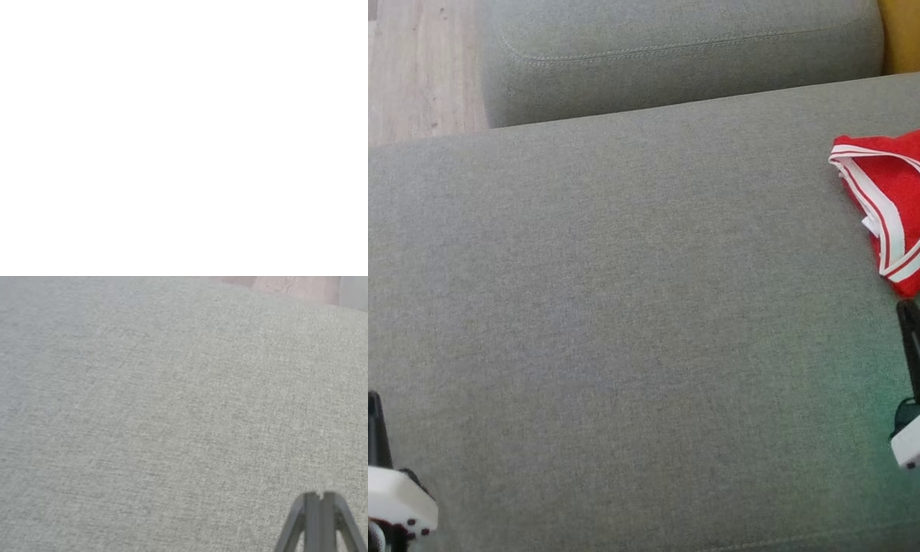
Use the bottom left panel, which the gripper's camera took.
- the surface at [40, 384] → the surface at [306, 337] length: 0.178 metres
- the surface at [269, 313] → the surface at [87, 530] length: 0.240 metres
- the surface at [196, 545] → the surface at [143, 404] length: 0.097 metres
